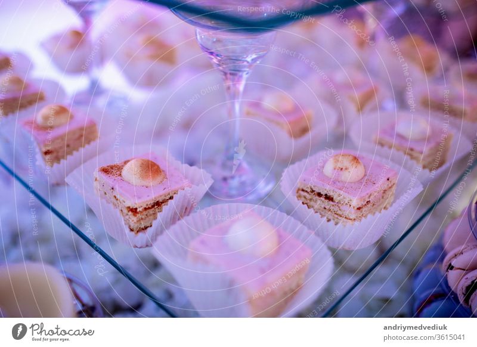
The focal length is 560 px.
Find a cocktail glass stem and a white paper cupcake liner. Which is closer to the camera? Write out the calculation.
Cocktail glass stem: pixel (235, 80), depth ≈ 38.7 cm
White paper cupcake liner: pixel (220, 284), depth ≈ 33.3 cm
Comparison: 33.3 < 38.7
Closer to the camera: white paper cupcake liner
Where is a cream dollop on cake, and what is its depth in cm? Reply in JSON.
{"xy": [253, 237], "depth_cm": 33.7}
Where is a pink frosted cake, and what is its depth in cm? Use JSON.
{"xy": [255, 261], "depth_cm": 33.2}
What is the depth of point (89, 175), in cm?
39.3
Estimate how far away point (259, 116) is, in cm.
46.2
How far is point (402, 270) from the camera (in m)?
0.366
